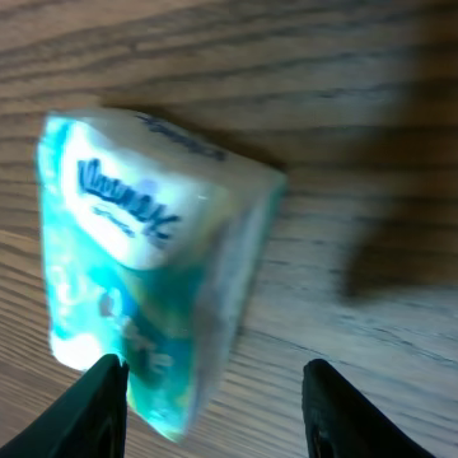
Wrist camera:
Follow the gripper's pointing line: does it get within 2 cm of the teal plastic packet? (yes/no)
no
